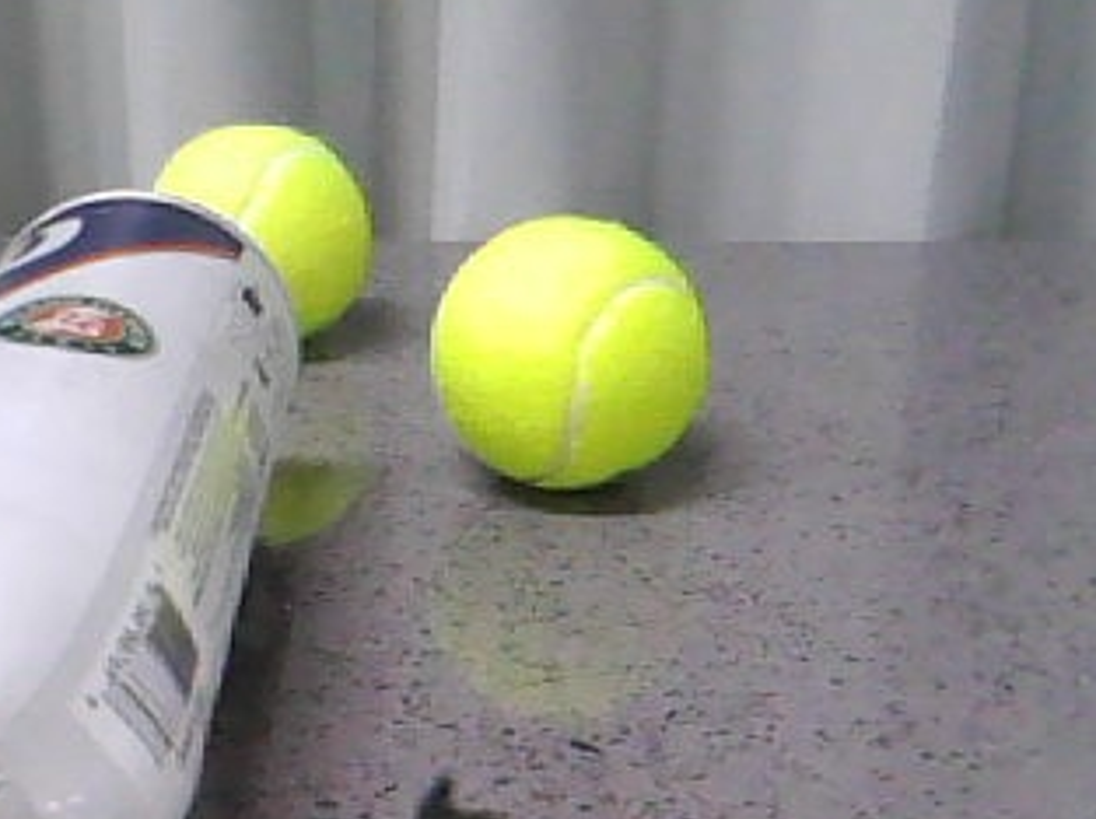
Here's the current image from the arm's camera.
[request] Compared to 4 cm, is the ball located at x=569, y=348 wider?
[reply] yes
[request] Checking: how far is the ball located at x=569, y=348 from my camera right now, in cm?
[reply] 39.1
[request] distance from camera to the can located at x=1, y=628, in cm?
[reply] 21.9
